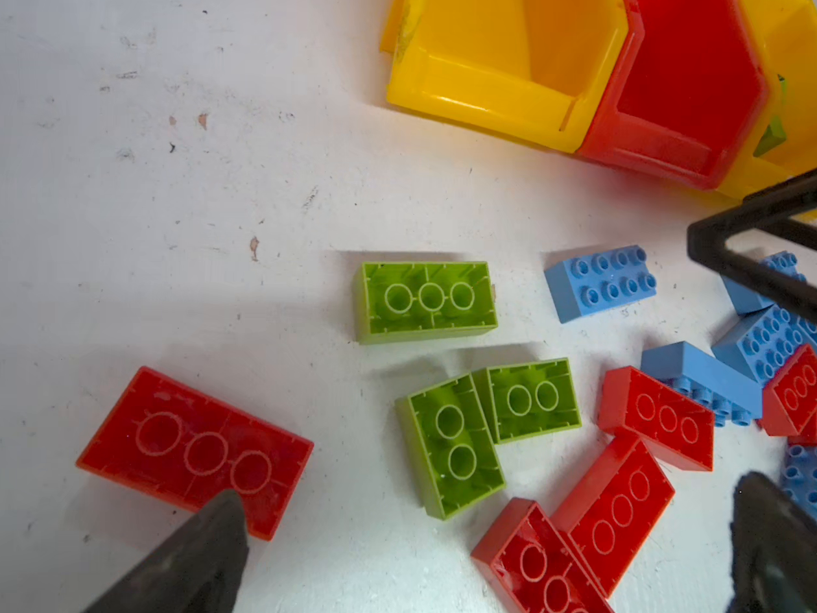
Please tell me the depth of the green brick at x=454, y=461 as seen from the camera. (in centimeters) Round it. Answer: 19
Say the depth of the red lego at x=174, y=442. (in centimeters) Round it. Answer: 15
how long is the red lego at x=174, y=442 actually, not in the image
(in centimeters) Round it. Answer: 6
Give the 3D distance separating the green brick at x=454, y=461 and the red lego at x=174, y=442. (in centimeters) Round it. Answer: 11
